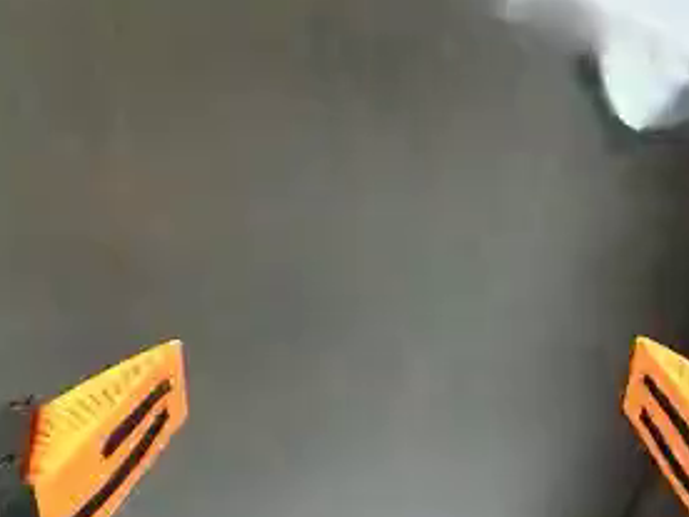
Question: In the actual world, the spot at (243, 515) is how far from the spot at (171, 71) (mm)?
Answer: 174 millimeters

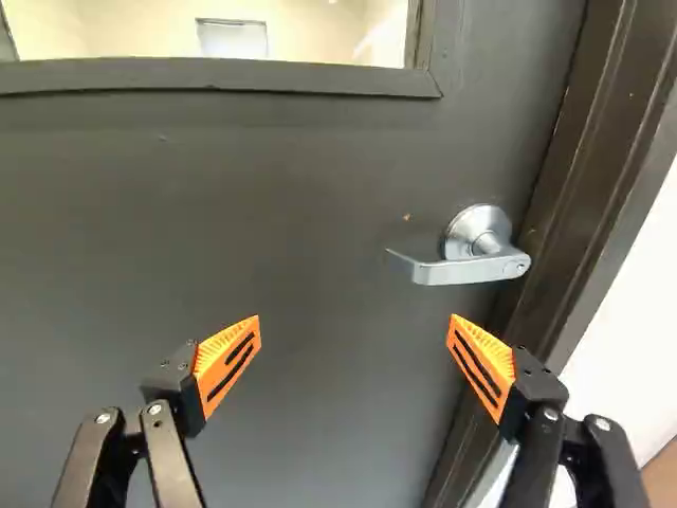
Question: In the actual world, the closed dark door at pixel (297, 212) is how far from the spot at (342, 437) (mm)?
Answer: 411 millimeters

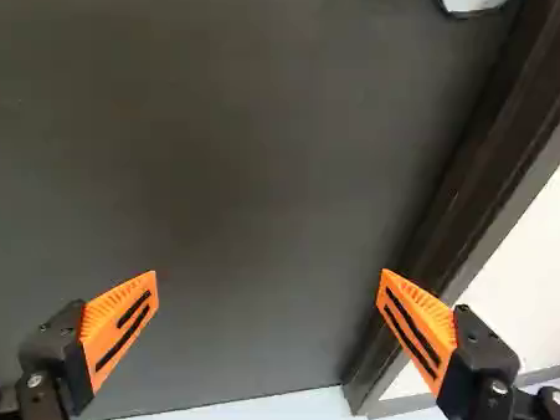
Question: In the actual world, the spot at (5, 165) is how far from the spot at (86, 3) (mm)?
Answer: 195 millimeters

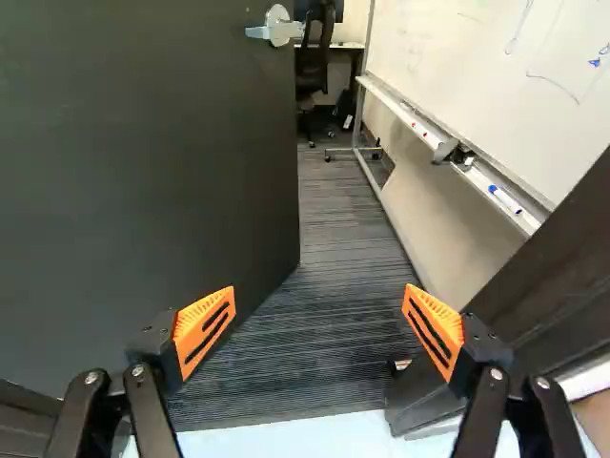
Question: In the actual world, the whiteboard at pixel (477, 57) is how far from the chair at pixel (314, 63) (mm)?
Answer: 1798 millimeters

